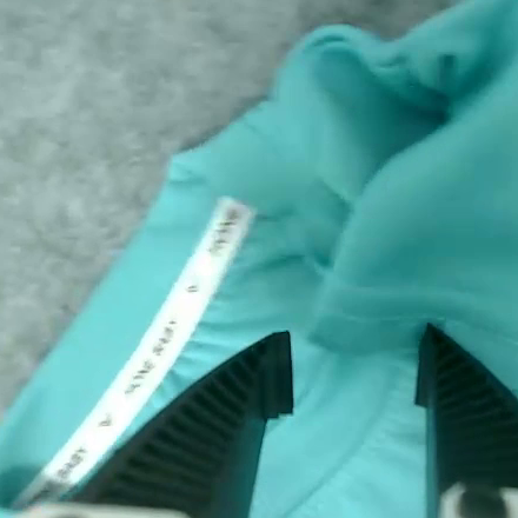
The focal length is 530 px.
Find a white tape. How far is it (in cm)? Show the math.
Pixel: (171, 327)
Edge pixels: (49, 498), (247, 206)
Span in the image = sqrt((247 - 49)**2 + (498 - 206)**2) = 353 px
Physical span ~ 10.2 cm
Depth = focal length * physical span / span in the image = 530 * 10.2 / 353 = 15.3 cm
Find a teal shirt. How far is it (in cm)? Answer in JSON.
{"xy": [512, 186], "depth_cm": 11.4}
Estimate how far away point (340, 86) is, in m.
0.126
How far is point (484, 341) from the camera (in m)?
0.126
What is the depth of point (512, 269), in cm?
12.0
